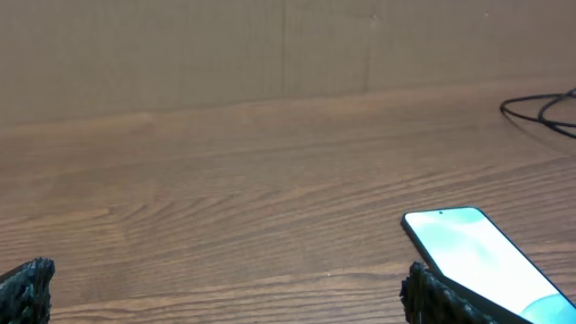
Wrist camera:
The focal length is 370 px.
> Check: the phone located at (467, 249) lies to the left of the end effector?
No
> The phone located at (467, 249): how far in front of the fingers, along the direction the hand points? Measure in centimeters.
17
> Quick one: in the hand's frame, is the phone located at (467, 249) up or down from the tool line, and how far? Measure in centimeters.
down: 14
